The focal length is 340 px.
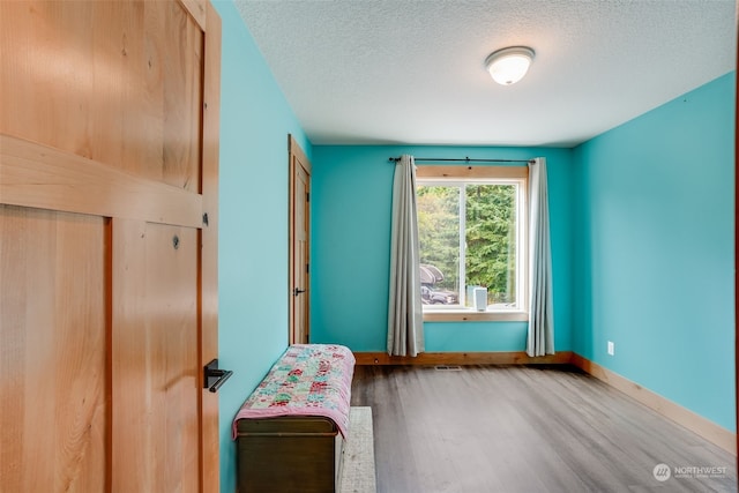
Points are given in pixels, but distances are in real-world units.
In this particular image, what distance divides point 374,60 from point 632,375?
11.2 feet

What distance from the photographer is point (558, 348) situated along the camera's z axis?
12.9 feet

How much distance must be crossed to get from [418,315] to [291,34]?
2931 millimetres

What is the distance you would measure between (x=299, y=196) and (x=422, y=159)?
1572 mm

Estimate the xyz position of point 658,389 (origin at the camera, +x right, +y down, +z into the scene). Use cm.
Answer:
(237, 117, 278)

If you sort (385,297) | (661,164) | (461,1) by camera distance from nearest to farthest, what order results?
(461,1) < (661,164) < (385,297)

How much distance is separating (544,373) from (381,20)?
363cm

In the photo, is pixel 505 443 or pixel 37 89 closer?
pixel 37 89

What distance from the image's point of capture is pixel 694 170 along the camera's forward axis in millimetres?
2488

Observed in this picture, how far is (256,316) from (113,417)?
132cm

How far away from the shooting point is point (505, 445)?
229 centimetres

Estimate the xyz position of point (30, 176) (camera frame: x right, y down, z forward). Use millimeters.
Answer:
(-443, -92, 443)

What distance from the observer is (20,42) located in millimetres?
444

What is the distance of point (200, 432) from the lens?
905 millimetres

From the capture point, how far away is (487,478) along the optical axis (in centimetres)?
196

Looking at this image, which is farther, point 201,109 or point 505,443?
point 505,443

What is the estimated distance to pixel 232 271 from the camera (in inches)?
61.6

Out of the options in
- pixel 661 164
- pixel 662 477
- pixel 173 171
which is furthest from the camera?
pixel 661 164

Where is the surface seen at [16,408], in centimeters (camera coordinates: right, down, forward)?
(-45, 21, 44)

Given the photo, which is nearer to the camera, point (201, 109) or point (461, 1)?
point (201, 109)

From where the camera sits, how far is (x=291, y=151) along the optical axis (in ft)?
8.98

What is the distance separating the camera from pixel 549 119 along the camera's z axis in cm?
309

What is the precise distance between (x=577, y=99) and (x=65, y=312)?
3.28 meters
